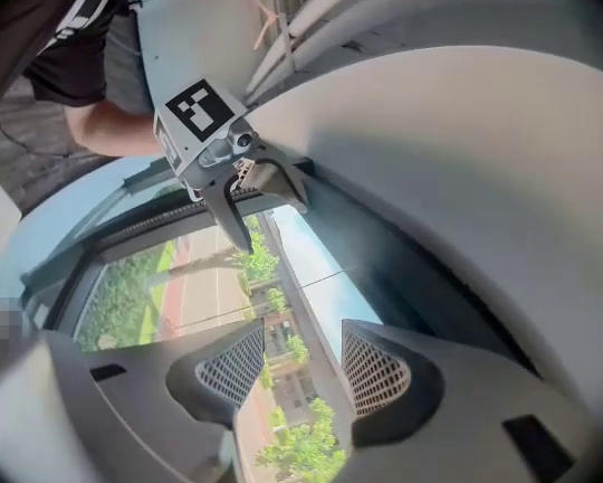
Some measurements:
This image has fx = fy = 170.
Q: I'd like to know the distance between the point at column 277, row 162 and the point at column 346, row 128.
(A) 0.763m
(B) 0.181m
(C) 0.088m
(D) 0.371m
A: (B) 0.181m
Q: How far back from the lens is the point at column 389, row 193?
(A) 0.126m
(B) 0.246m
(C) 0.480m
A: (B) 0.246m
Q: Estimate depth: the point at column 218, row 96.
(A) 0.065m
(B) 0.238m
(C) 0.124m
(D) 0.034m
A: (C) 0.124m
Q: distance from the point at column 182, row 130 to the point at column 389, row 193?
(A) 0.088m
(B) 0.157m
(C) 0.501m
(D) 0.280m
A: (D) 0.280m
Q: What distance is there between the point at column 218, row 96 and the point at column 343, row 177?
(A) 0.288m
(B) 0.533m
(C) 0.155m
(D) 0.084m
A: (A) 0.288m
